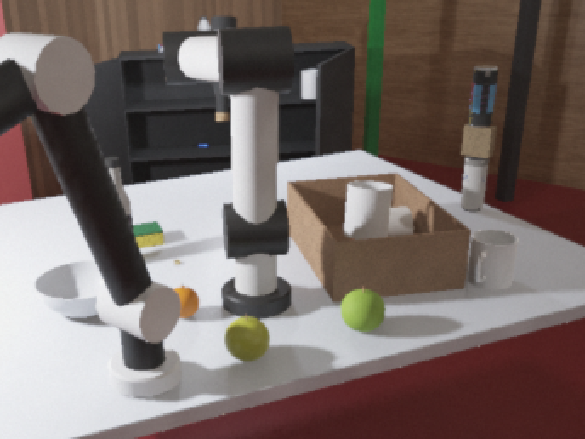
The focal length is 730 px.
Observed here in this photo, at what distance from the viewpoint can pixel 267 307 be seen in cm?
129.7

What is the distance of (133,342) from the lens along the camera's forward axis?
105.5cm

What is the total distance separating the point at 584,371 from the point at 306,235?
54.52 inches

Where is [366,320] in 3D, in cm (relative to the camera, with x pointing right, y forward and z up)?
(12.4, 122.8, -17.0)

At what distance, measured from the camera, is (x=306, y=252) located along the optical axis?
1.541 meters

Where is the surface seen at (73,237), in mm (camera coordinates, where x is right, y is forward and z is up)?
(-515, 1683, -40)

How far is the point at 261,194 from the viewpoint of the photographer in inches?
48.88

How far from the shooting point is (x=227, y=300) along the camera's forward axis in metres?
1.316

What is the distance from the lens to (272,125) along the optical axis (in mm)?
1200

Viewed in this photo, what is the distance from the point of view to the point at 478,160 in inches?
70.21

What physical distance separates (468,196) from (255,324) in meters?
0.852

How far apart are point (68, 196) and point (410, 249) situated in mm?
678

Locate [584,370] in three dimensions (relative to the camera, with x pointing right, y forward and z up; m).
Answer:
(0.958, 2.458, -0.498)

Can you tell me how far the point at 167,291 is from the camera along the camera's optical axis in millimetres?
1047

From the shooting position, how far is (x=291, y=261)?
1.550m
